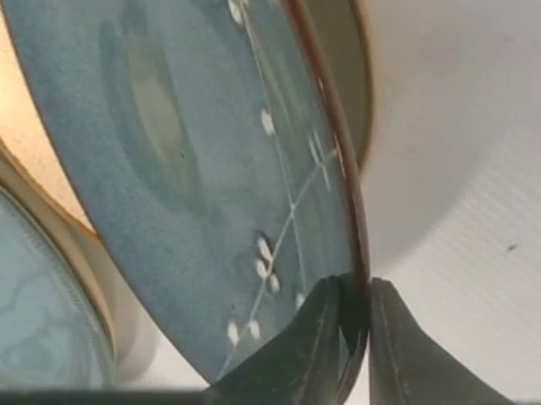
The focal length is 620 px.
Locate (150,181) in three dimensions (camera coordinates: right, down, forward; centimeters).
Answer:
(-4.0, -0.7, 21.8)

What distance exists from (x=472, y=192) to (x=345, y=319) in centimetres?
9.8

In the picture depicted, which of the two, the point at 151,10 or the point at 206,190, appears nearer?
the point at 151,10

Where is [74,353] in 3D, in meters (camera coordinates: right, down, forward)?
(-0.108, 0.085, 0.359)

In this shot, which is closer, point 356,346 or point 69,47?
point 356,346

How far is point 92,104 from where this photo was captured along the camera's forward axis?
8.70 inches

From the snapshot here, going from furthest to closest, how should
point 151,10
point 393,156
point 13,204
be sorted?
point 13,204 > point 393,156 > point 151,10

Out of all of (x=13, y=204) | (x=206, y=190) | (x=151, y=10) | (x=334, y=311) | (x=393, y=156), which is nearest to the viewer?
(x=334, y=311)

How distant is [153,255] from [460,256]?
115 mm

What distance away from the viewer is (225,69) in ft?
0.536

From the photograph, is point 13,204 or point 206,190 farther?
point 13,204

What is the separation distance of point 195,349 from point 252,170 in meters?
0.093

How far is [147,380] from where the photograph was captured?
0.396 meters

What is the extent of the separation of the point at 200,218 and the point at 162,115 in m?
0.035

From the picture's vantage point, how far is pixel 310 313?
115 millimetres

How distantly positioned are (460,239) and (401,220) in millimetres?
23

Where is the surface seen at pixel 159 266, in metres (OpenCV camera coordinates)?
(-0.040, 0.024, 0.233)

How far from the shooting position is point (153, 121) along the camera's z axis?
0.203m

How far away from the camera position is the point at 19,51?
233mm

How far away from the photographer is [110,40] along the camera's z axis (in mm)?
198

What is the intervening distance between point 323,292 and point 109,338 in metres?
0.221

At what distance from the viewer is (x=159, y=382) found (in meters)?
0.390

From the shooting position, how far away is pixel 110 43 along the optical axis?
199 mm
